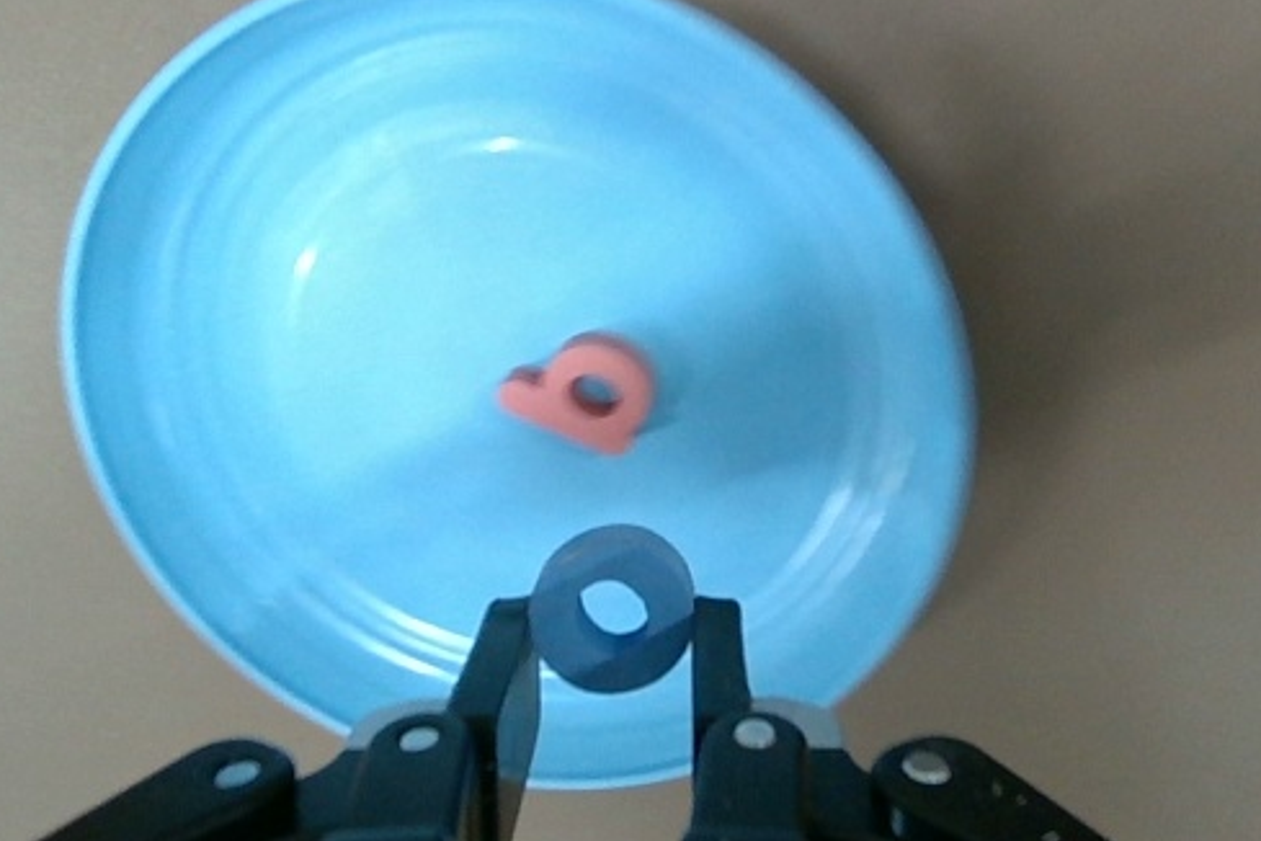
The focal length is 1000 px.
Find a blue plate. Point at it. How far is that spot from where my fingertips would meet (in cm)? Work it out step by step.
Where the fingertips would meet: pixel (610, 657), depth ≈ 16.4 cm
Blue plate: pixel (426, 166), depth ≈ 21.4 cm
Forward = object depth − fingertip depth = 21.4 − 16.4 = 5.0 cm
Right of the fingertips ≈ -4.2 cm
Down from the fingertips ≈ -8.6 cm
Total distance = √(forward² + right² + down²) = √(5.0² + (-4.2)² + (-8.6)²) = 10.8 cm
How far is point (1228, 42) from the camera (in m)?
0.19
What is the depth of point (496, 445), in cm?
23.5
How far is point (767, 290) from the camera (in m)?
0.21
